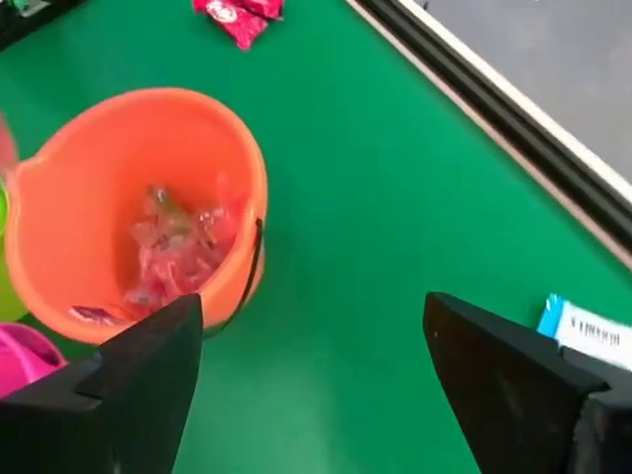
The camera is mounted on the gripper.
the blue-and-white candy at pixel (614, 339) above/below tool axis (wrist cam):
114mm down
the blue-and-white candy at pixel (614, 339) observed depth:
296mm
the blue-and-white candy at pixel (614, 339) L/R:
Right
